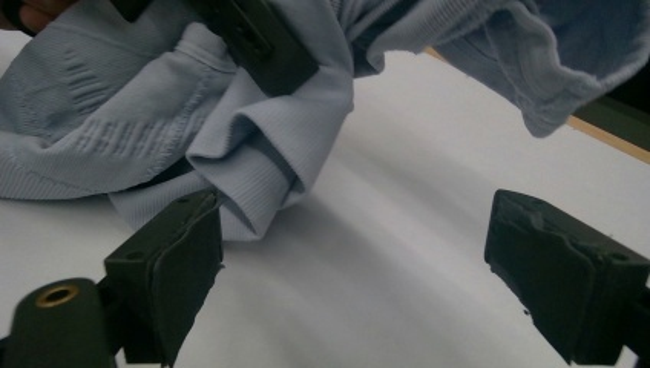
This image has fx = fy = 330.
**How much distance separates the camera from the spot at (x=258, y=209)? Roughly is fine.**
15 centimetres.

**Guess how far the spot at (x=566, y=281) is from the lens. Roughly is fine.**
7 centimetres.

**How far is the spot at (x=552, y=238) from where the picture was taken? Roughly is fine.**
7 centimetres.

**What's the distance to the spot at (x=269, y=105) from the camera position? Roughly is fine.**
14 centimetres.

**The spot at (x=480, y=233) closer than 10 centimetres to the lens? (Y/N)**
N.

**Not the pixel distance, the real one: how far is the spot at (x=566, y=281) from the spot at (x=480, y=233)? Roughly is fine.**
15 centimetres.

